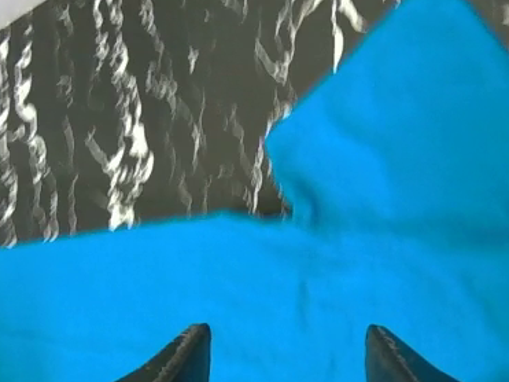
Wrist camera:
In the photo, the blue cloth located at (456, 221) is found to the right of the gripper.
Moving straight along its axis, the tool tip reaches the level of the blue cloth located at (456, 221) after 0.15 m.
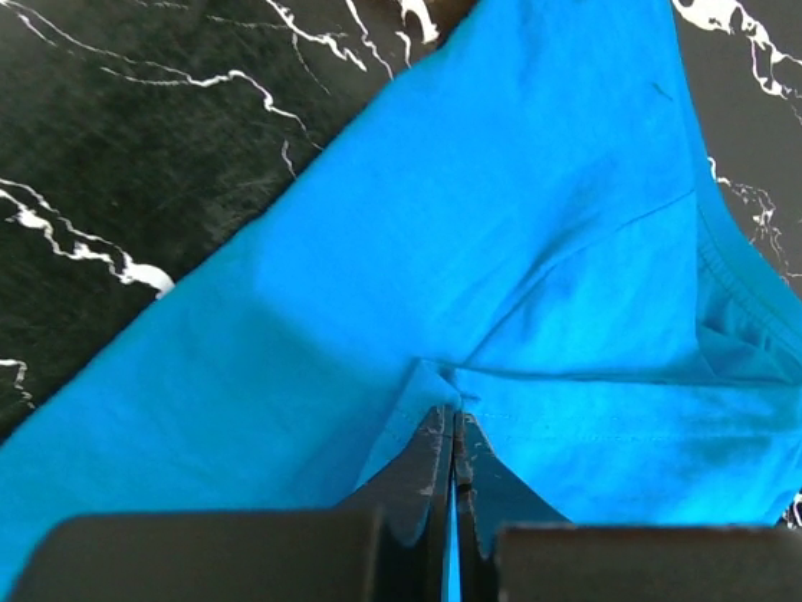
In the photo, the blue cloth located at (512, 247) is found to the right of the gripper.
Moving straight along its axis, the tool tip reaches the level of the blue cloth located at (512, 247) after 0.05 m.
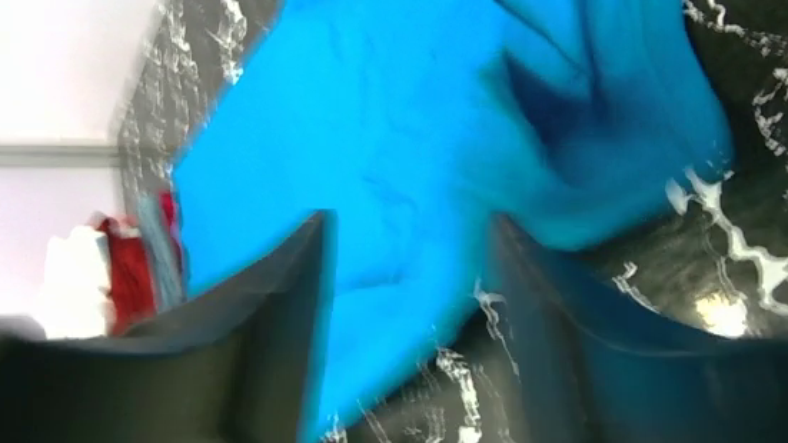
In the photo, the blue cloth located at (478, 53) is found to the right of the gripper.
Moving straight along its axis, the tool tip reaches the level of the blue cloth located at (478, 53) after 0.15 m.
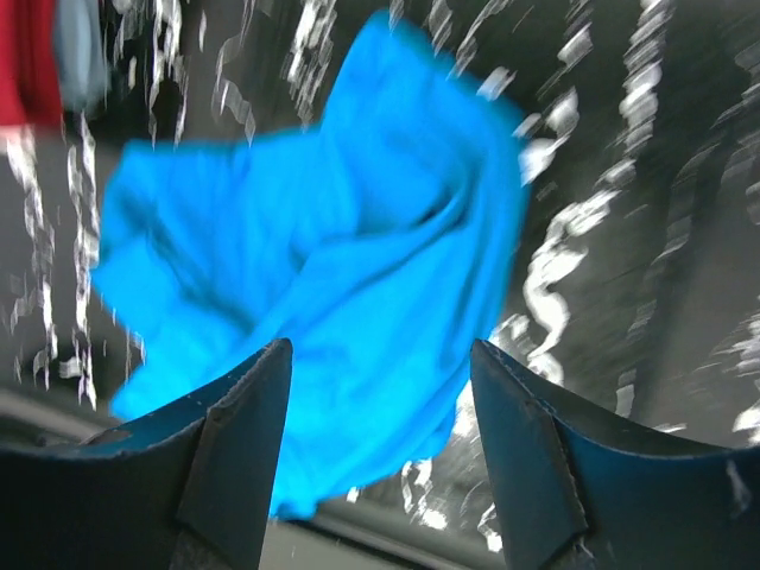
In the photo, the blue cloth located at (354, 236) is found to the left of the gripper.
Moving straight along its axis, the tool tip reaches the level of the red t-shirt located at (30, 95) after 0.17 m.
